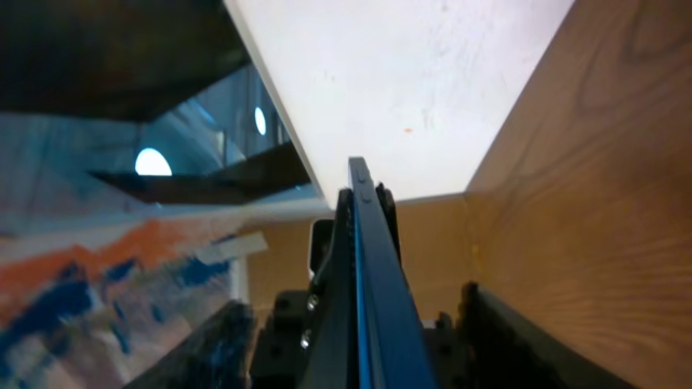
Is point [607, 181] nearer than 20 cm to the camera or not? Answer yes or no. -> no
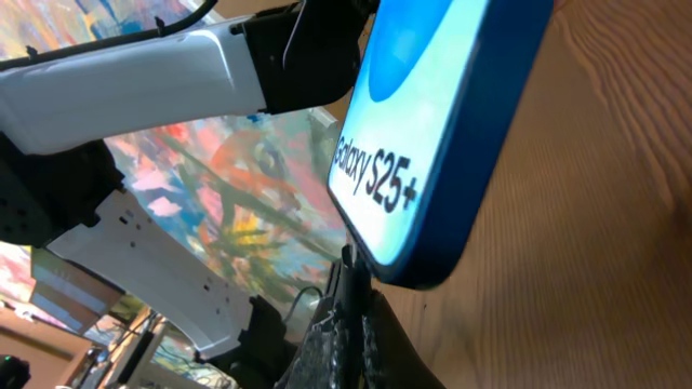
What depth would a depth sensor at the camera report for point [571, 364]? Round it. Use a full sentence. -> The depth of point [571, 364] is 27 cm.
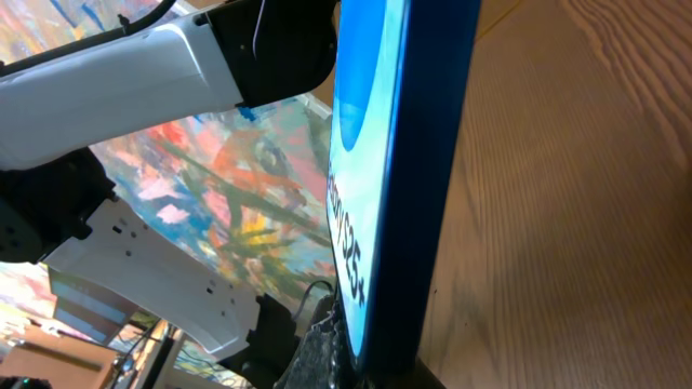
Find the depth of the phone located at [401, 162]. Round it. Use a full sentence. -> From where the picture was taken, the phone located at [401, 162] is about 4 cm away.
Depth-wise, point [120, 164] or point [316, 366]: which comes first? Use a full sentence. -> Of point [120, 164] and point [316, 366], the shallower in depth is point [316, 366].
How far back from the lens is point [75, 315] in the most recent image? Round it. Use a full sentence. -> Point [75, 315] in the most recent image appears at a camera distance of 162 cm.
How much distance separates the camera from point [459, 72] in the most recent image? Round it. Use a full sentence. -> Measured from the camera, point [459, 72] in the most recent image is 4 cm away.
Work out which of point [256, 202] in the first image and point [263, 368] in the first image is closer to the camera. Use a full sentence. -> The nearer to the camera, of point [256, 202] in the first image and point [263, 368] in the first image, is point [263, 368] in the first image.
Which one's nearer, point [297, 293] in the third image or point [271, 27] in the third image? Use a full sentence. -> Point [297, 293] in the third image and point [271, 27] in the third image differ in depth, and the closer of them is point [271, 27] in the third image.
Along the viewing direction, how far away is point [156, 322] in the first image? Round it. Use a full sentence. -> The distance from the camera to point [156, 322] in the first image comes out to 93 cm.
